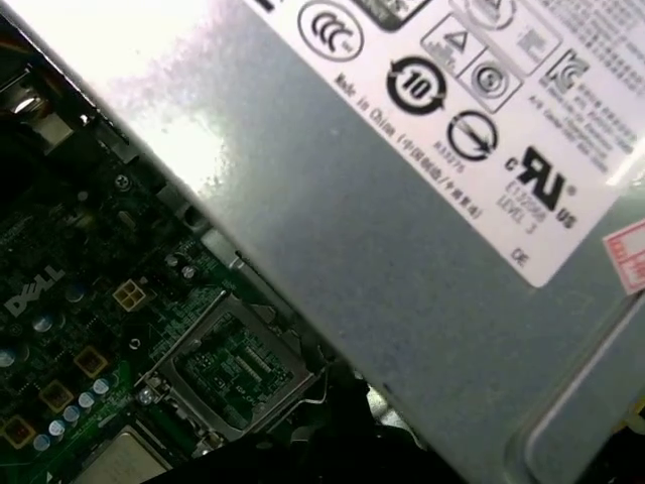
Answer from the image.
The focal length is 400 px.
Question: Could you estimate how far the point at <436, 161> is from the camera? Give it in inches.
Answer: The depth of the point at <436, 161> is 1.7 inches.

Question: How long would a straight line from the point at <436, 161> to the point at <369, 209> be? Give it in inches.
Answer: The estimated distance from the point at <369, 209> to the point at <436, 161> is 0.4 inches.

Question: Taking depth into account, what's the distance between the power-supply box seen at <403, 202> and the point at <486, 389>? Give it in inches.
Answer: The real-world distance between the power-supply box seen at <403, 202> and the point at <486, 389> is approximately 0.8 inches.

Question: Of the two, the point at <126, 421> and the point at <44, 47>, which is closest to the camera?
Answer: In the depth comparison of the point at <126, 421> and the point at <44, 47>, the closer one is the point at <44, 47>.

Question: Say whether the point at <486, 389> is located less than 2 inches from the camera that shot this.
Answer: Yep.

Question: Estimate the camera's range to the power-supply box seen at <403, 202>. Give it in inches.
Answer: Looking through the camera, the power-supply box seen at <403, 202> is about 1.7 inches away.

Question: I need to know which of the point at <369, 209> and the point at <18, 230> is farther from the camera.
Answer: Of the point at <369, 209> and the point at <18, 230>, the one with the larger depth is the point at <18, 230>.

